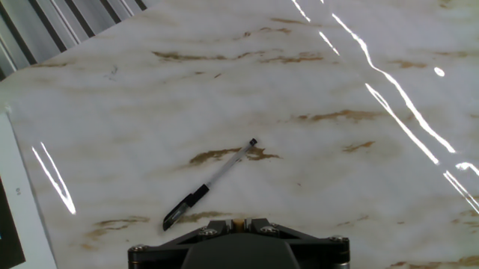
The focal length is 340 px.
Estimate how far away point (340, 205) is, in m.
0.408
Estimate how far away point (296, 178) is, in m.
0.413
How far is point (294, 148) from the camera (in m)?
0.425
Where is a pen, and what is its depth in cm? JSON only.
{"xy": [193, 197], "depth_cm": 39.1}
